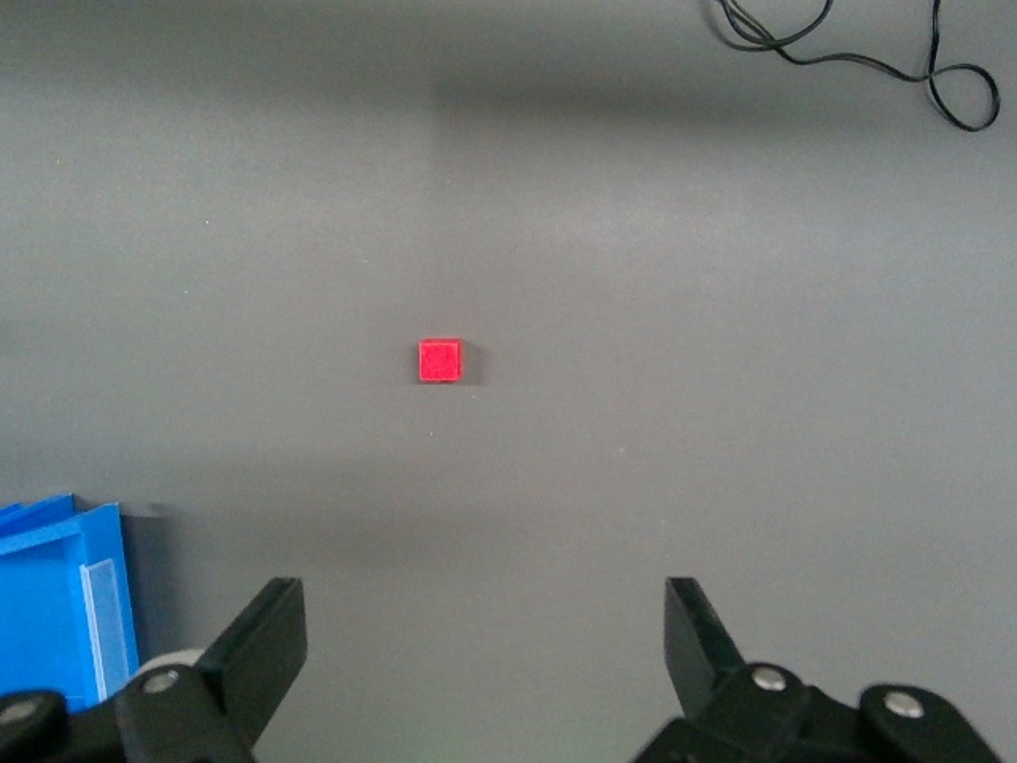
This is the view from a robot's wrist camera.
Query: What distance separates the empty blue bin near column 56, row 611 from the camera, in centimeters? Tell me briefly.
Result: About 63.0 centimeters.
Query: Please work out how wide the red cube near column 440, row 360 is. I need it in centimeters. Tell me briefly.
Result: Somewhere near 4.0 centimeters.
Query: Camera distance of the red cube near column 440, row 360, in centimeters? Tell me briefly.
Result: 57.2 centimeters or so.
